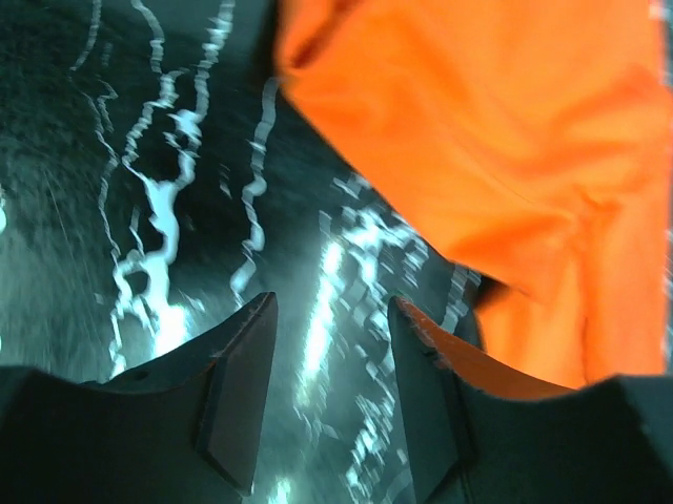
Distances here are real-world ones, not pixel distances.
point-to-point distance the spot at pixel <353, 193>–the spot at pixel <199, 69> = 85 mm
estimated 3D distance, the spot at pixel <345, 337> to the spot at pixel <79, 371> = 120 mm
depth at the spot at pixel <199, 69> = 154 mm
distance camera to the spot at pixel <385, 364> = 236 mm
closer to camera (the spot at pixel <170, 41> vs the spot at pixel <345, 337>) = The spot at pixel <170, 41>
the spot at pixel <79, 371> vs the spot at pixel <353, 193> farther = The spot at pixel <353, 193>
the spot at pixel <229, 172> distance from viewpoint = 169 mm
